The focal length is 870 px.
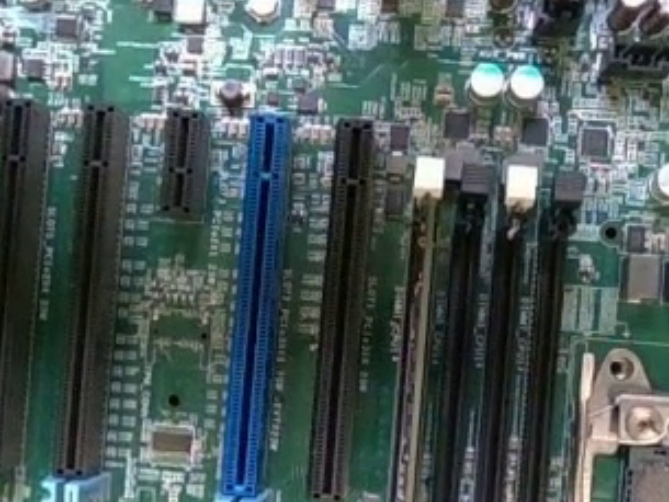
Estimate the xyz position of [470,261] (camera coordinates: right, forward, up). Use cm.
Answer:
(3.2, 20.5, -0.3)

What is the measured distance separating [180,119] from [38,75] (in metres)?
0.04

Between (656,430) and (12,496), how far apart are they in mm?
157

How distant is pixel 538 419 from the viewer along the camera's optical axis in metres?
0.20

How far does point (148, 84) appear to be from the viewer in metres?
0.22

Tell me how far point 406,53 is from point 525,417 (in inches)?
3.65

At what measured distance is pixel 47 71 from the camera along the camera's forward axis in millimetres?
222

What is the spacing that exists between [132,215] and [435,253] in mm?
75

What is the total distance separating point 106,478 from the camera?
207 mm

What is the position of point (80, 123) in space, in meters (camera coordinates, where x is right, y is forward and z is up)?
(-0.063, 0.219, 0.031)

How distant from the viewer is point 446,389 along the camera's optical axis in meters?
0.20

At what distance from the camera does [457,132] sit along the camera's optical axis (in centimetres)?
21.3

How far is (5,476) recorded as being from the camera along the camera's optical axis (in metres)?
0.21

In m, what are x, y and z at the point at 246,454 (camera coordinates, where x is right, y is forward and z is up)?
(-0.021, 0.199, -0.048)

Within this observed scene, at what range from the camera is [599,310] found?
0.20 metres

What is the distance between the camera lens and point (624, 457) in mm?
200

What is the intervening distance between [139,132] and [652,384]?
13.9 centimetres

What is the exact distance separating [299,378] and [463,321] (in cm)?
4.2
